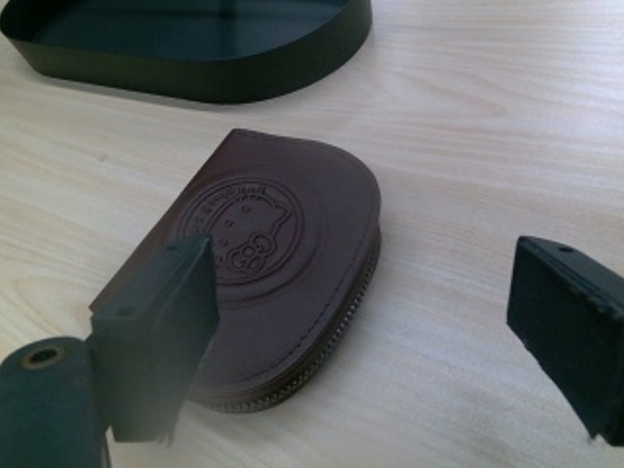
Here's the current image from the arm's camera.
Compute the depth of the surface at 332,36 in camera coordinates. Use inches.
The camera is 9.3 inches from the surface at 332,36.
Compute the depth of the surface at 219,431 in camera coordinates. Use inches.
The camera is 5.8 inches from the surface at 219,431.
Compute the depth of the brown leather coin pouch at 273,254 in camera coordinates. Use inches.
The camera is 6.0 inches from the brown leather coin pouch at 273,254.
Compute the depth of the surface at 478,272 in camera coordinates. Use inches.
The camera is 6.4 inches from the surface at 478,272.
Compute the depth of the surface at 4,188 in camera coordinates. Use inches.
The camera is 9.8 inches from the surface at 4,188.
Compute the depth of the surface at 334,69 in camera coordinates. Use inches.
The camera is 9.9 inches from the surface at 334,69.
